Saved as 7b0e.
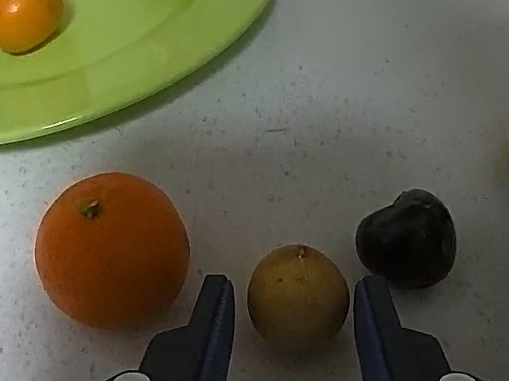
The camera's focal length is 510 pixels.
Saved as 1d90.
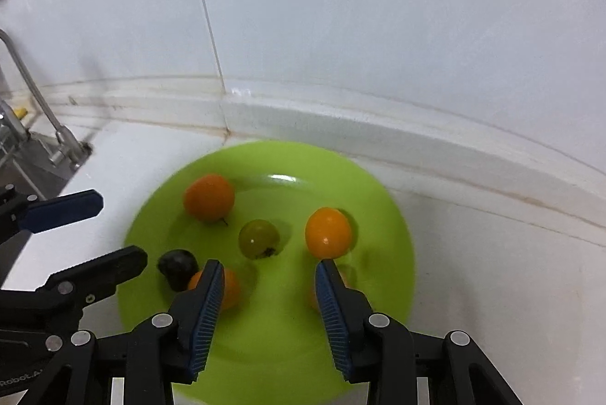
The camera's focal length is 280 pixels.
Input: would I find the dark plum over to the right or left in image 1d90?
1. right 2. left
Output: 2
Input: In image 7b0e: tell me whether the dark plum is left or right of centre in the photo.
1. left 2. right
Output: 2
